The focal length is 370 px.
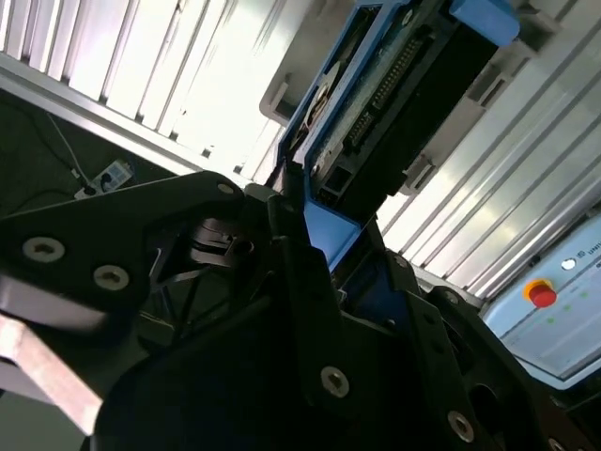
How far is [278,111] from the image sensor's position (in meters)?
0.385

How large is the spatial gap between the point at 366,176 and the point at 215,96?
12.56 inches

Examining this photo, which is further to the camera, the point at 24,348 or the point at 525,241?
the point at 525,241

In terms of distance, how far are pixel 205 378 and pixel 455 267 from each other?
19.71 inches

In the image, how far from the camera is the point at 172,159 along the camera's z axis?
1.390 feet

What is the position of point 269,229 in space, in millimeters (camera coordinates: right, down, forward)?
(-8, 2, 104)

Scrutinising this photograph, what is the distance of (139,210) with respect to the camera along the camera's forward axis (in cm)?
8.3

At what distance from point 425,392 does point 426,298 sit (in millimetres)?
49

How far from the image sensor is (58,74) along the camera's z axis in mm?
376

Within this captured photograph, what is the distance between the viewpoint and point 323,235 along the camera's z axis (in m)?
0.122

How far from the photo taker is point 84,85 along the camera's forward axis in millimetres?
381

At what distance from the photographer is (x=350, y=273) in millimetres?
137

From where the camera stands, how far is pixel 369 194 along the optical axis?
0.117m

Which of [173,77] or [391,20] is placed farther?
[173,77]

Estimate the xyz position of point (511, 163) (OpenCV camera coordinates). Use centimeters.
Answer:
(24.6, -7.0, 42.9)

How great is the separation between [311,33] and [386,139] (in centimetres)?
29.5

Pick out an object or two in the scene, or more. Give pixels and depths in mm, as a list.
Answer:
- disk [395, 84]: 106 mm
